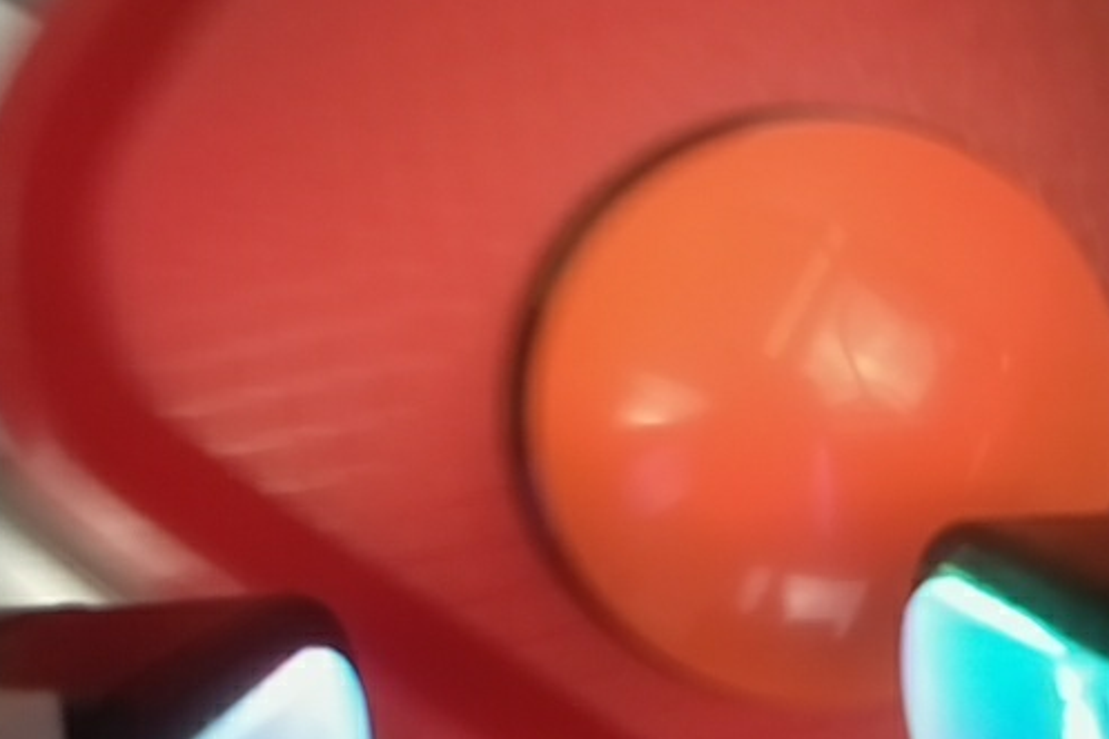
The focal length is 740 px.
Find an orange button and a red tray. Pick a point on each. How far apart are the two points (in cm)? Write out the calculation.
Orange button: pixel (820, 343), depth ≈ 8.3 cm
Red tray: pixel (335, 74), depth ≈ 11.7 cm
Offset in the image plane ≈ 8.3 cm
Depth offset = 11.7 - 8.3 = 3.4 cm
Straight-line distance = sqrt(offset in the image plane^2 + depth offset^2) = sqrt(8.3^2 + 3.4^2) = 9.0 cm
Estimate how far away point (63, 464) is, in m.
0.10
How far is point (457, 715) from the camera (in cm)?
10.5
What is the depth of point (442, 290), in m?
0.12
